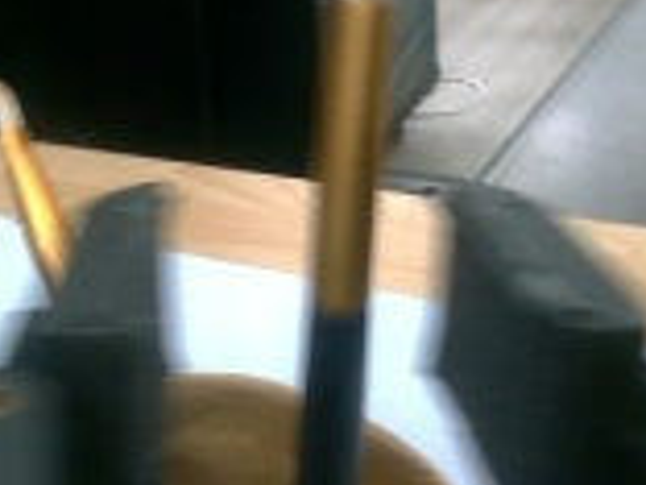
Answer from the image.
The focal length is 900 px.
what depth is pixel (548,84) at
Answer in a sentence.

It's 2.25 m away.

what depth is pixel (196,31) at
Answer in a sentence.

It's 1.32 m away.

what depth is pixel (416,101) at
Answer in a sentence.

It's 2.08 m away.

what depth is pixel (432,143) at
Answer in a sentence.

It's 2.06 m away.

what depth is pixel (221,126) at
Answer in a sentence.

It's 1.42 m away.

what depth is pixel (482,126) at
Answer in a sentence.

It's 2.10 m away.

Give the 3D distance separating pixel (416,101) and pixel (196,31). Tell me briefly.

Close to 0.85 m.

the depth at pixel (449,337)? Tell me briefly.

Depth: 0.10 m.

